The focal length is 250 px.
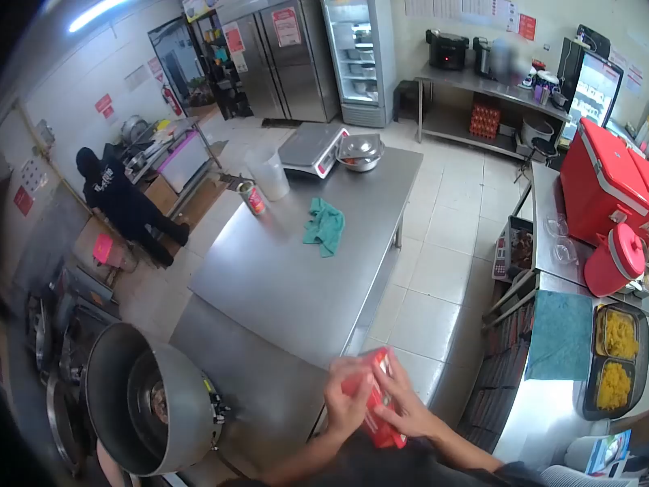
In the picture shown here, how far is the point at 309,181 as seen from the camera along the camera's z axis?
110.6 cm

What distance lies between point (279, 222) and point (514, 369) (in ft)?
3.50

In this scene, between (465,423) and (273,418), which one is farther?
(465,423)

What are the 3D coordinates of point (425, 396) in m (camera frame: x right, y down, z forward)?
(0.571, 0.910, 1.180)

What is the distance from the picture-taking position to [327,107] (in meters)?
2.48

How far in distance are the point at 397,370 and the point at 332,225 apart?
0.59 meters

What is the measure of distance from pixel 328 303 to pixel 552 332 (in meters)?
0.80

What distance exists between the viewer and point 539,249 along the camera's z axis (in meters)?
0.71

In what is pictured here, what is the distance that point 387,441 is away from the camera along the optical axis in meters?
0.32

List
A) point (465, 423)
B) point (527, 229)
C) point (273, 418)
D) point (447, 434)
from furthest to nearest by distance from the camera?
point (527, 229) → point (465, 423) → point (273, 418) → point (447, 434)

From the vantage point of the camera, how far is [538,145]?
133.1 centimetres

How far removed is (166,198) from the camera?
2305 millimetres

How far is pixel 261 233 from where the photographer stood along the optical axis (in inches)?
38.10

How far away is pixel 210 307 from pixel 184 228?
73.36 inches

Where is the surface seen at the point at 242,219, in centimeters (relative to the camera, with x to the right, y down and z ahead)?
(-36.1, -10.5, 105.5)

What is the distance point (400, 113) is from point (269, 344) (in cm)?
285.1

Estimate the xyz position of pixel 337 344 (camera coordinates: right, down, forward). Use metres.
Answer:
(0.034, 0.298, 0.695)

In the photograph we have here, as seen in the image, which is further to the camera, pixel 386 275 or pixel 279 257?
pixel 386 275

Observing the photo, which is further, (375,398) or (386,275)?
(386,275)

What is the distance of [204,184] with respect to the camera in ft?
8.92

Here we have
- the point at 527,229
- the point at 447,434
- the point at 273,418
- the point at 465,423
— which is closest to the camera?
the point at 447,434

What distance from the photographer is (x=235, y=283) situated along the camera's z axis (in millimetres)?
868

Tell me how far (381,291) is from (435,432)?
1.21 meters
